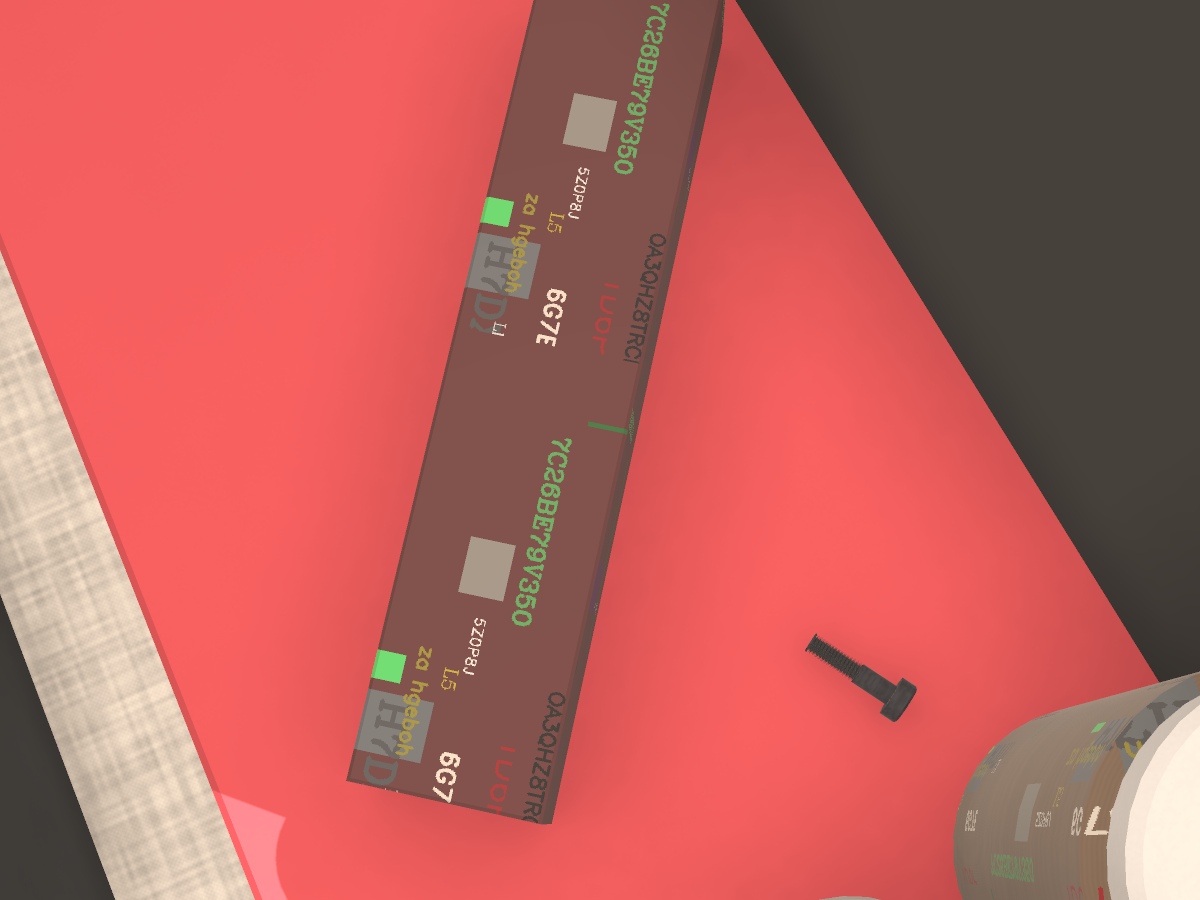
Between the bolt at (867, 679) and the box at (539, 407), what's the distance? Report lengths in cm.
Answer: 9.5 cm or so.
Depth check: is the spot at (554, 333) in front of the spot at (85, 630) from the camera's point of view? Return a boolean.
Answer: True
Kindly provide the distance between the spot at (85, 630) and the spot at (554, 333). Report lengths in cm.
Answer: It's about 70.5 cm.
Estimate how far from the lens the box at (539, 407) is. Report lengths in cm.
Answer: About 39.1 cm.
